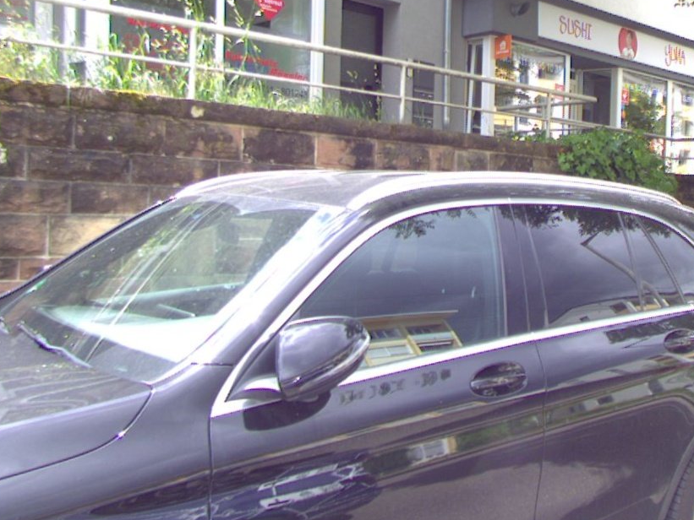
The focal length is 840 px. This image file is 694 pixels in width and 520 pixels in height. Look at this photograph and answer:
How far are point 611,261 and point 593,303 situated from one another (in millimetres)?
304

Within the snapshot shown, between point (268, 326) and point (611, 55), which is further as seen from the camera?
point (611, 55)

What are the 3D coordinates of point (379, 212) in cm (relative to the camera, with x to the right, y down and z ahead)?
(9, -13, 231)

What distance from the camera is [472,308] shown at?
13.2ft

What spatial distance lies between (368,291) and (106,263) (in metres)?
1.01

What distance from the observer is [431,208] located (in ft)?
8.08

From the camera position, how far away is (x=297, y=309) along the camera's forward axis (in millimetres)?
3569

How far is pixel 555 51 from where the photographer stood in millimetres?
13066

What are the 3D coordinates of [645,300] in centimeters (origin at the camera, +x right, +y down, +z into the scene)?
(111, 15, 305)

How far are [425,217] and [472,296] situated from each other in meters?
1.38

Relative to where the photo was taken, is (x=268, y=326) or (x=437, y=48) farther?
(x=437, y=48)

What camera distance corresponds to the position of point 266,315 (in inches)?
148

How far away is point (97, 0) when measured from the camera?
4.42 m

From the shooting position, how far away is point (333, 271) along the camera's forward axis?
232 cm

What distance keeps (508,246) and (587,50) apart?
11190 mm

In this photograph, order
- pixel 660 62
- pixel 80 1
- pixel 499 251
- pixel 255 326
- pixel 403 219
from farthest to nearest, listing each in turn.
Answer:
pixel 660 62 > pixel 80 1 > pixel 255 326 > pixel 499 251 > pixel 403 219

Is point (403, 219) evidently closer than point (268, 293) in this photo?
Yes

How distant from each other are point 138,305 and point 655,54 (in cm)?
1288

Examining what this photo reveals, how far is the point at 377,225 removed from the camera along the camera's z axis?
235cm

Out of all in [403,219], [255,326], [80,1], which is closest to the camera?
[403,219]

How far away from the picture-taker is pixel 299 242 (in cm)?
233

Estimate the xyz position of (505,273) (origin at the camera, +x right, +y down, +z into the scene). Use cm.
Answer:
(49, 4, 256)

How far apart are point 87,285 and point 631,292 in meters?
2.01
